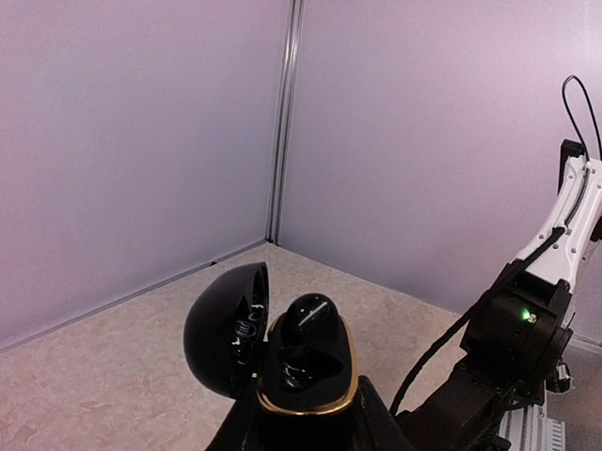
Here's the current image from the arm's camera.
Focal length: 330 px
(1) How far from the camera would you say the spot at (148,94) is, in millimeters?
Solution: approximately 568 mm
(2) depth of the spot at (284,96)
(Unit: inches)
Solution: approximately 35.5 in
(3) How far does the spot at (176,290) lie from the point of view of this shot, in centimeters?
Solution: approximately 67.7 cm
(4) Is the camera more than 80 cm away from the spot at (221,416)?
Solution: no
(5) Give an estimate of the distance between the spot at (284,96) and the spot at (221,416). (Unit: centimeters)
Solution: approximately 81.2 cm
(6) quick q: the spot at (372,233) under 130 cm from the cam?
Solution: yes
